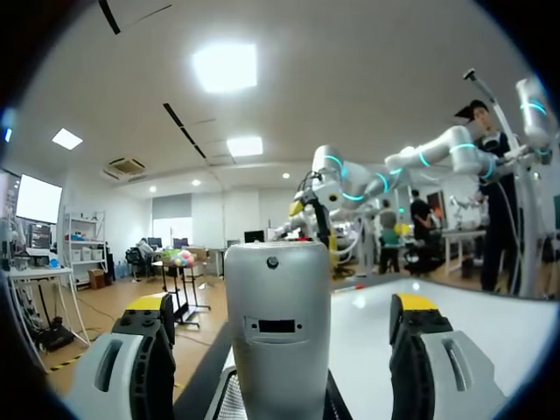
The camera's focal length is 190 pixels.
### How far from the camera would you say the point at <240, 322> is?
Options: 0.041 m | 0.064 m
0.064 m

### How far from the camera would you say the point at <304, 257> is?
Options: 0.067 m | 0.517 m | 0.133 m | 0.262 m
0.067 m

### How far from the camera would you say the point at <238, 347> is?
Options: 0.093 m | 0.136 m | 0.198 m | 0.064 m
0.064 m

